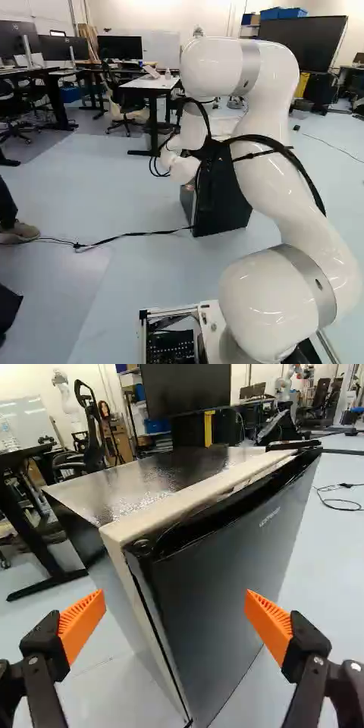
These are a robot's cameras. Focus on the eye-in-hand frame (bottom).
Operator: I'd like the distance from the camera to the fridge door @ (x=229, y=584). In m, please. Reply in plain English.
Robot: The depth is 0.285 m.
Operator: Camera distance of the spot at (x=26, y=703)? In m, please. Reply in plain English.
Robot: Approximately 0.702 m.
Operator: Find the depth of the spot at (x=257, y=394). In m, please. Reply in plain English.
Robot: Around 5.668 m.
Operator: Along the camera's depth axis, how much farther is the spot at (x=12, y=603) than the spot at (x=99, y=705)? In m, please. Reply in plain English.
Robot: 0.526 m.
